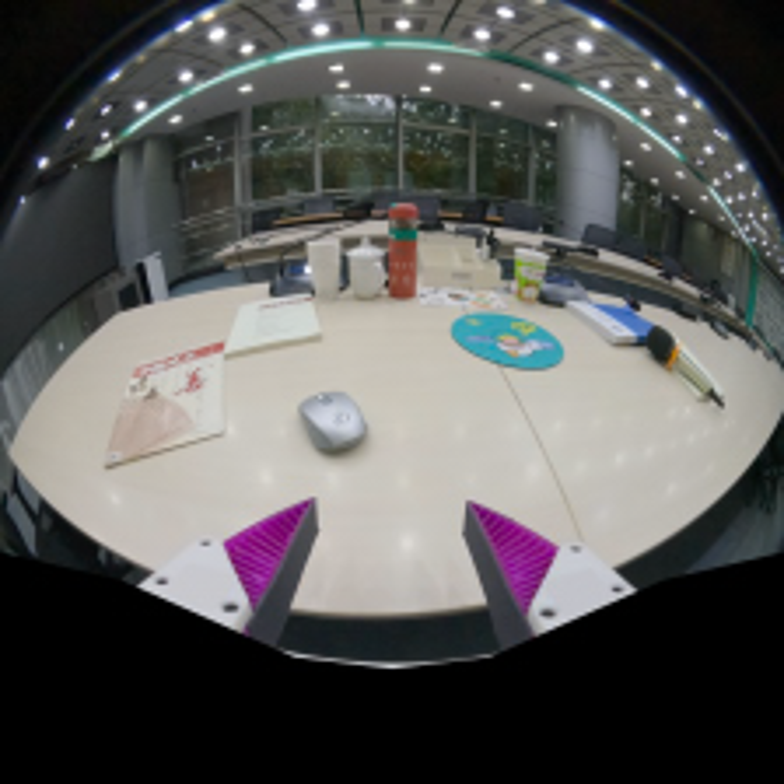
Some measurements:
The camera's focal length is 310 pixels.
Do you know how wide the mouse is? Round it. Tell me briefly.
Something like 6 cm.
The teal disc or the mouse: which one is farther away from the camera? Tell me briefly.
The teal disc is farther.
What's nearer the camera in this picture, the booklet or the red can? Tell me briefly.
The booklet sits closer.
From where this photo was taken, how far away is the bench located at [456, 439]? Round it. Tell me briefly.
That's 34 cm.
